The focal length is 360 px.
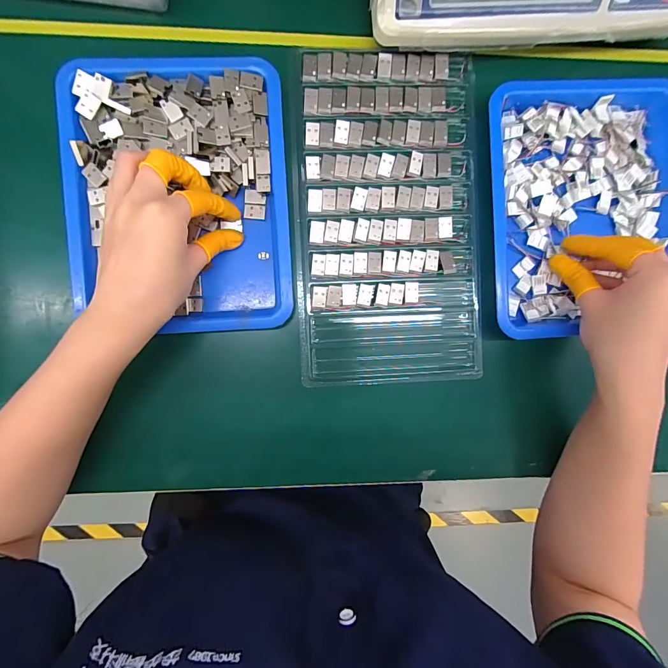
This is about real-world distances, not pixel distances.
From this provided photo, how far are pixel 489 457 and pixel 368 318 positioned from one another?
0.612 ft

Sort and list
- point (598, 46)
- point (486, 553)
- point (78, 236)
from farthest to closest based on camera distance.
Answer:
1. point (486, 553)
2. point (598, 46)
3. point (78, 236)

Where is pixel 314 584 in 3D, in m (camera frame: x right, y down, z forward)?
(-0.013, 0.164, 0.234)

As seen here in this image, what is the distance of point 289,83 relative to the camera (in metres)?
0.313

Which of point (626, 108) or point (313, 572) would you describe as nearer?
point (313, 572)

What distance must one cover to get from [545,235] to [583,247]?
37 millimetres

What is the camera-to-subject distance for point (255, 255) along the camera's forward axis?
31.6 centimetres

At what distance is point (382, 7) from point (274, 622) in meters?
0.433

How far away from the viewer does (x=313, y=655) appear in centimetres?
19.2

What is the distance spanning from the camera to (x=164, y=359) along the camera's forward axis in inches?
12.78

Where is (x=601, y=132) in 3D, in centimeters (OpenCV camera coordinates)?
(24.5, -18.5, 32.9)

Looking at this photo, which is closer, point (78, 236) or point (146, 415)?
point (78, 236)

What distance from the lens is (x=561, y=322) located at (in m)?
0.326

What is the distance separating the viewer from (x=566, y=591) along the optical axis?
0.308 metres

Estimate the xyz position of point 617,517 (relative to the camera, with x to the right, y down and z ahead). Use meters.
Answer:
(0.229, 0.149, 0.290)

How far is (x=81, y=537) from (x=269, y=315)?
1.219 m

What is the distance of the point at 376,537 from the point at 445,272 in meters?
0.235

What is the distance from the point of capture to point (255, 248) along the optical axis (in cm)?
31.5

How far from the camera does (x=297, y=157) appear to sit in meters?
0.315

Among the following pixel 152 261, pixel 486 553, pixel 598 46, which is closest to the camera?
pixel 152 261

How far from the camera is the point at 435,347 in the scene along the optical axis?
329 millimetres

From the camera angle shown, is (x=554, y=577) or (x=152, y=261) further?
(x=554, y=577)

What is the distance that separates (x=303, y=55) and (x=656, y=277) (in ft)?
1.066
